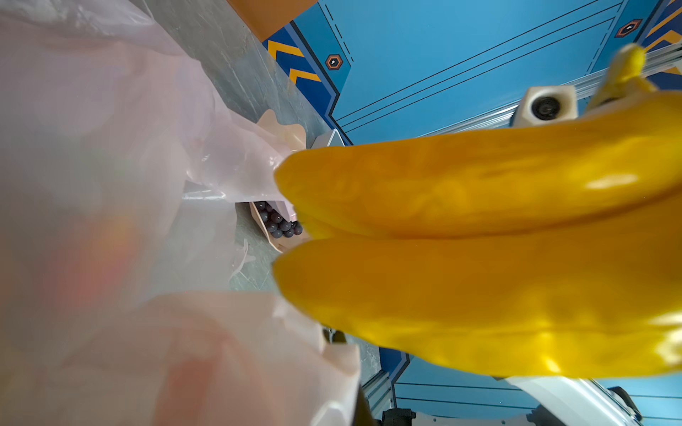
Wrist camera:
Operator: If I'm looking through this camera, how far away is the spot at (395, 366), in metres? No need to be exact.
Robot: The camera is 0.75 metres from the spot at (395, 366).
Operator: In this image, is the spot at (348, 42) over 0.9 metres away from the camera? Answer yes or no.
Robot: No.
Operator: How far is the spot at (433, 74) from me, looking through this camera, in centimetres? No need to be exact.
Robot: 68 centimetres or so.
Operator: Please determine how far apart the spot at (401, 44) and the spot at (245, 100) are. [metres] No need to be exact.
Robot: Just about 0.41 metres.
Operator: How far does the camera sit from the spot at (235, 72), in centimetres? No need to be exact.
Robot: About 43 centimetres.
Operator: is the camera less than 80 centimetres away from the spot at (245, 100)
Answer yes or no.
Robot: Yes.
